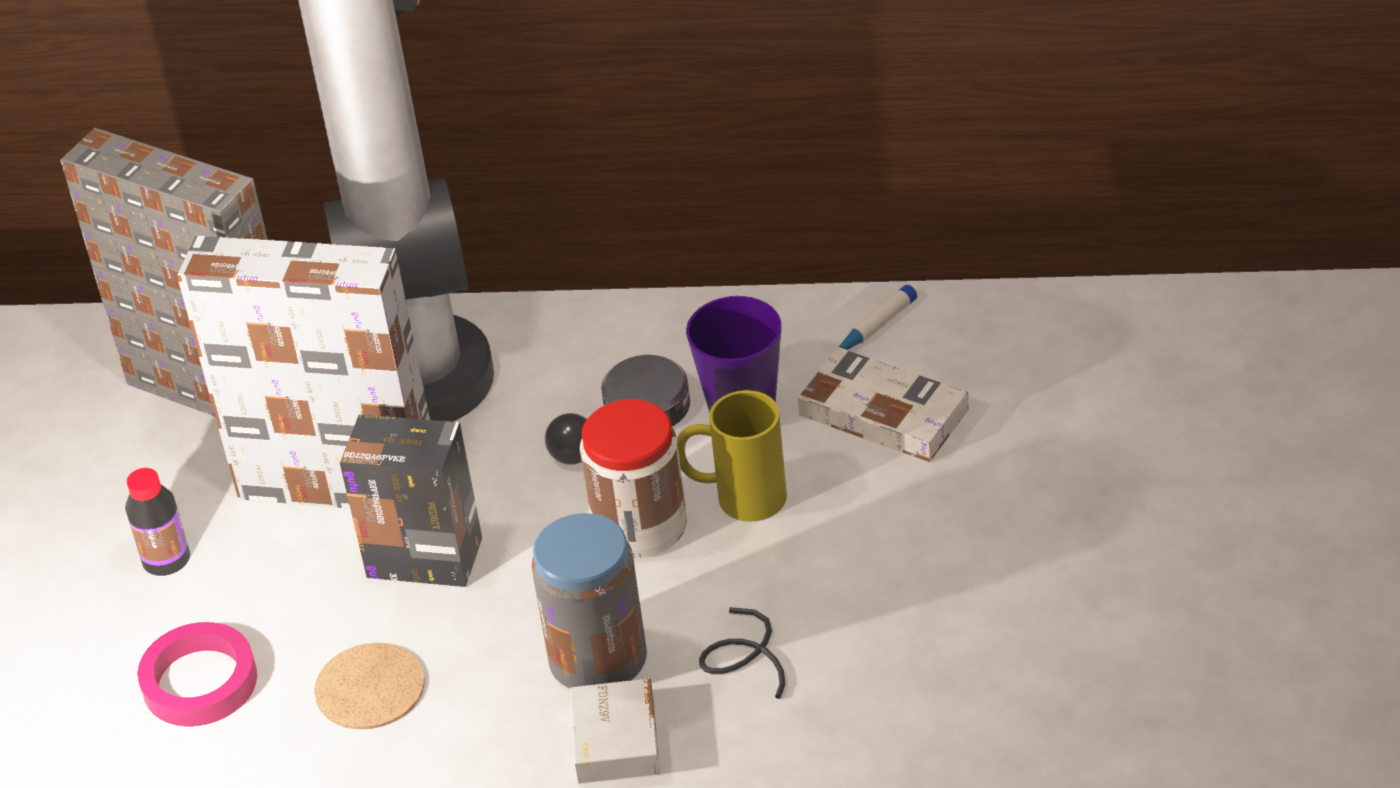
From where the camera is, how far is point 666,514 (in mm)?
2840

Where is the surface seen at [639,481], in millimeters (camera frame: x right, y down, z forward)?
(-55, 80, 2796)

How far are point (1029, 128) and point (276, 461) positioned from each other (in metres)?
0.915

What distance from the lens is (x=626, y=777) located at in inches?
105.61

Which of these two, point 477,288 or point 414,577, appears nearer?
point 414,577

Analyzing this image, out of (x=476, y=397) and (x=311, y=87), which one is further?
(x=311, y=87)

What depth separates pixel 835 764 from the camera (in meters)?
2.675

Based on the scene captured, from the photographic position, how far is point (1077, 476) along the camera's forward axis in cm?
290.1

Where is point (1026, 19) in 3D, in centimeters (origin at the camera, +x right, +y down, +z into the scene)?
(34.0, -39.0, 320.0)

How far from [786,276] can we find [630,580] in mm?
848

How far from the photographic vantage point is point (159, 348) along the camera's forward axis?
3.030 metres

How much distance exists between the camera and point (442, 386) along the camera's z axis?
3014 mm

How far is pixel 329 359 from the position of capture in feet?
9.223

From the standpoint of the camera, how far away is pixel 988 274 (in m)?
3.449

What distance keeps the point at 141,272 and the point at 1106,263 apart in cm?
109.7

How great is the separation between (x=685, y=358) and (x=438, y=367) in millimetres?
248

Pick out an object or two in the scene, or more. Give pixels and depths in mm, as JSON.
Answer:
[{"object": "can", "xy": [649, 384], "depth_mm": 2991}, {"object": "bottle", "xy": [155, 524], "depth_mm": 2861}]

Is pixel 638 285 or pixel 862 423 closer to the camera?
pixel 862 423
